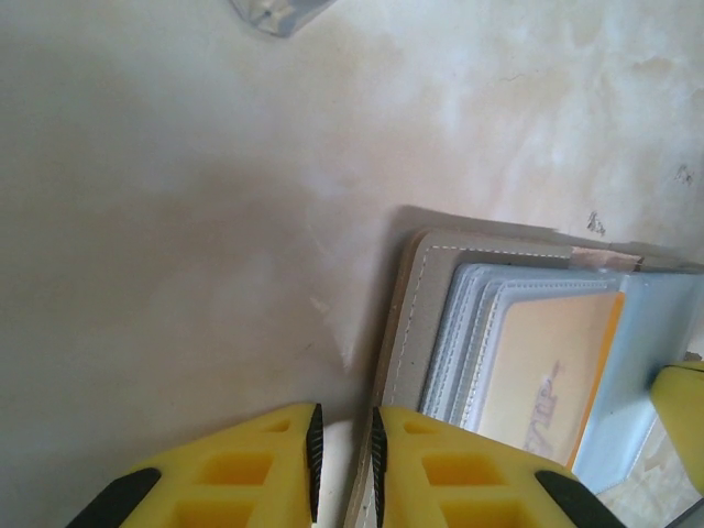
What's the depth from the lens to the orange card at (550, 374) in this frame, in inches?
4.7

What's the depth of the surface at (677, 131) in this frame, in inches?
5.6

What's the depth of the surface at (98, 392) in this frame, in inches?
2.7

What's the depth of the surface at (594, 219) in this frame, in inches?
5.1

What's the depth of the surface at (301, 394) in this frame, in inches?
3.5

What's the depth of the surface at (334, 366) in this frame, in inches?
3.7

